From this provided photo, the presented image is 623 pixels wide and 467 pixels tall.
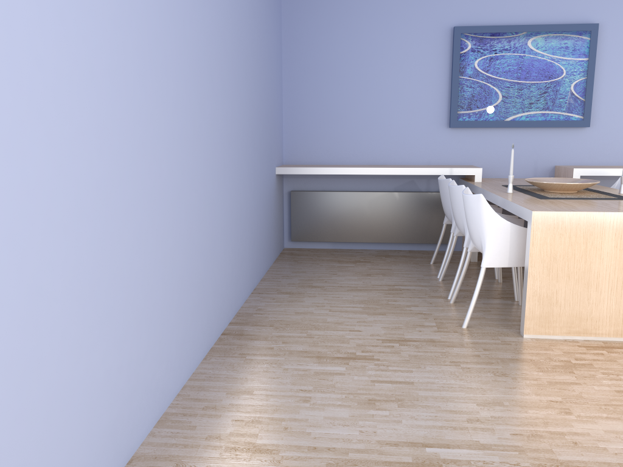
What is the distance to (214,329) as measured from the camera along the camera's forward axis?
2950 mm

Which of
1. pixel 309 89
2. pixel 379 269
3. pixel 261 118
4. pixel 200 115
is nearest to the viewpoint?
pixel 200 115

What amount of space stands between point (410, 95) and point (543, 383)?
10.8ft

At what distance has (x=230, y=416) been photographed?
7.17ft

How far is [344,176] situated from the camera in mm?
5300

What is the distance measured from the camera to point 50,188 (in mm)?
1394

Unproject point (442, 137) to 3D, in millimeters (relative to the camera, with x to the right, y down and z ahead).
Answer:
(1243, -919, 5140)

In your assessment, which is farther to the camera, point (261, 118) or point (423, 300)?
point (261, 118)

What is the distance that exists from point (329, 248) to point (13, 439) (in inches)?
169

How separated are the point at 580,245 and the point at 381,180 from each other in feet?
8.37

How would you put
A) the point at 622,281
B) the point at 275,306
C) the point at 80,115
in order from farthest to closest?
the point at 275,306 > the point at 622,281 > the point at 80,115

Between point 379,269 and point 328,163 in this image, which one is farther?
point 328,163

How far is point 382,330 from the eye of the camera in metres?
3.15

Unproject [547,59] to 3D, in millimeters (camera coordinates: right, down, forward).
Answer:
(2125, -1571, 4863)

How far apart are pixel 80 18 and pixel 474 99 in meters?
4.13

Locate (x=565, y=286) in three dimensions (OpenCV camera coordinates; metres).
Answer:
(1.39, 0.29, 2.96)

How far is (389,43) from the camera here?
504cm

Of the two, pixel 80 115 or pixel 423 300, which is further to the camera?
pixel 423 300

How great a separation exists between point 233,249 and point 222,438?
1.49m

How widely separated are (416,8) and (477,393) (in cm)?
380

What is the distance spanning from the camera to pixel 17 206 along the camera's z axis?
1261 millimetres

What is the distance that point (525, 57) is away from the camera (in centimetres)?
488

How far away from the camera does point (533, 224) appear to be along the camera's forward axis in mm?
2914
